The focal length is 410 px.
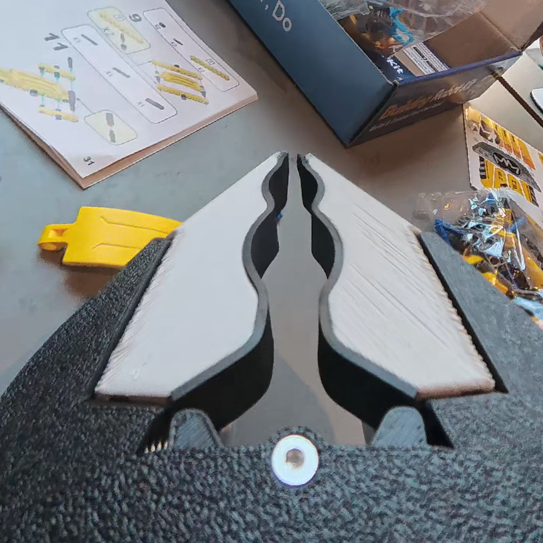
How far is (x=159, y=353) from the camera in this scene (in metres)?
0.074

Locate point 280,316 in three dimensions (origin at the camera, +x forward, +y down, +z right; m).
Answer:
(0.189, 0.018, 0.005)

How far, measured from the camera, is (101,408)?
6.8 centimetres

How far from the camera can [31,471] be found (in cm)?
6.2

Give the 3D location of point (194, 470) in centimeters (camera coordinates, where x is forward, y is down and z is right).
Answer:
(5.6, 2.4, -0.9)

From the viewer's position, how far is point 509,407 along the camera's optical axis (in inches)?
2.53

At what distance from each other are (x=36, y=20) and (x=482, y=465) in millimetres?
253

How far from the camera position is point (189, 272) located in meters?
0.089

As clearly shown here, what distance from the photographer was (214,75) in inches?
9.31

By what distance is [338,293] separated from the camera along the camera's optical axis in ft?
0.269

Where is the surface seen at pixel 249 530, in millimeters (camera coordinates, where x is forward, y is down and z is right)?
(52, 28, -2)

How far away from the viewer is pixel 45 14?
0.653ft

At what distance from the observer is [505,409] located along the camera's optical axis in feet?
0.211
